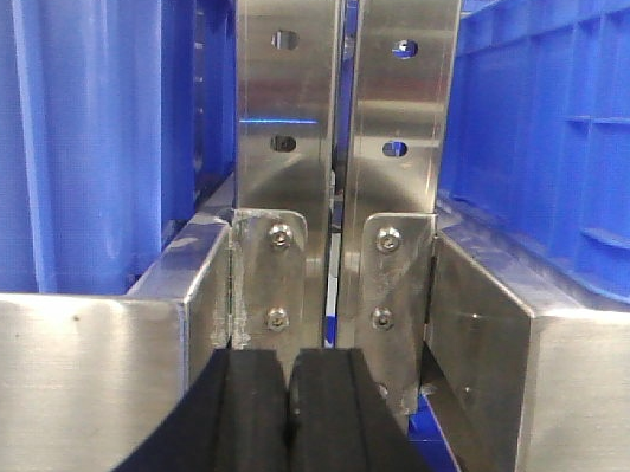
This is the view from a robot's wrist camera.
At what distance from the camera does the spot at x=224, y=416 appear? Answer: 8.8 centimeters
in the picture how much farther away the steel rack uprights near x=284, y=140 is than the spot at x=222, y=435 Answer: 21.3 centimeters
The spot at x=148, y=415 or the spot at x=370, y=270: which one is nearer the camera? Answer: the spot at x=148, y=415
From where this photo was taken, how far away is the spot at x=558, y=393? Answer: 21.8 centimeters
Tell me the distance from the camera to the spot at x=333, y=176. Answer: 31.0 centimeters
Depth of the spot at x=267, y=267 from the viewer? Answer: 31.8 centimeters
